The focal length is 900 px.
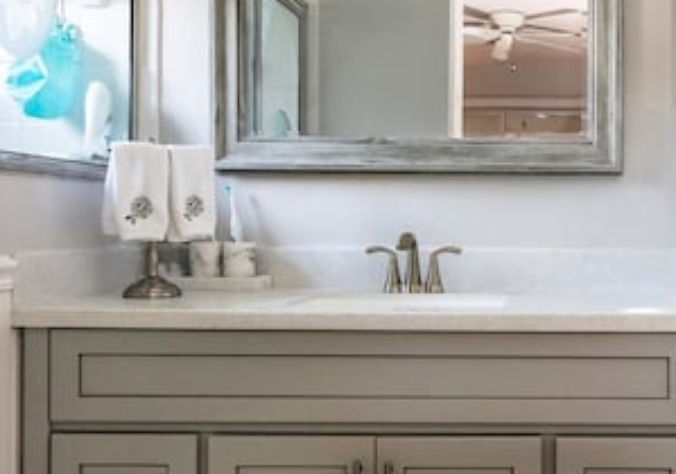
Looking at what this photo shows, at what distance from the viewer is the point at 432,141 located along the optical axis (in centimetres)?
226

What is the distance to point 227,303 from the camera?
2.00m

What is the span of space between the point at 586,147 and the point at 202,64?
1.00 metres

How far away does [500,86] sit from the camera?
224 cm

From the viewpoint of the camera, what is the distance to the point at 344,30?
2286mm

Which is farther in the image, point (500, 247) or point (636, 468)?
point (500, 247)

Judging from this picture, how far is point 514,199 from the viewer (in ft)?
7.48

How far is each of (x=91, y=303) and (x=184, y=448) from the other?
1.21 feet

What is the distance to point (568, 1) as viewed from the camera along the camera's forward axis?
2228 millimetres

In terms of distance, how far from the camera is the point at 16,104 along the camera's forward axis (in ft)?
6.20

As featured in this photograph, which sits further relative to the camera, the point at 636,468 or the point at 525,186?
the point at 525,186

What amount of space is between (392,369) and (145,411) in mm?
492

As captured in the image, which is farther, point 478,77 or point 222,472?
point 478,77

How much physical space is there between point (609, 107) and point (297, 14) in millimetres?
824

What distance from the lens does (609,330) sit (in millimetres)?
1693

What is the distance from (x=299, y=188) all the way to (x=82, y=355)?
29.6 inches

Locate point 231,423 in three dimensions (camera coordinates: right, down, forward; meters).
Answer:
(-0.21, 0.37, 1.79)

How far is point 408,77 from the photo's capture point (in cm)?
227

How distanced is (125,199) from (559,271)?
1072 mm

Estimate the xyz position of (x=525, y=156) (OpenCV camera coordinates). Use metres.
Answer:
(0.48, -0.20, 2.24)

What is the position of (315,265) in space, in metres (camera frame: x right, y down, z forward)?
(-0.05, 0.07, 2.33)
